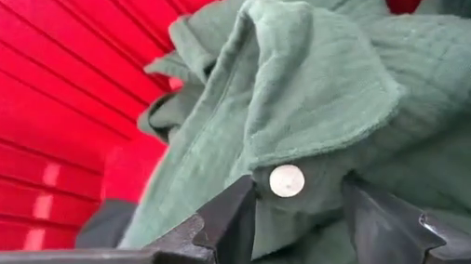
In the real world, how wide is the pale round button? Close to 0.4 inches.
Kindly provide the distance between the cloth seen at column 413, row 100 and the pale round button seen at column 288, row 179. Close to 1.7 inches.
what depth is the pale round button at Somewhere near 3.7 inches.
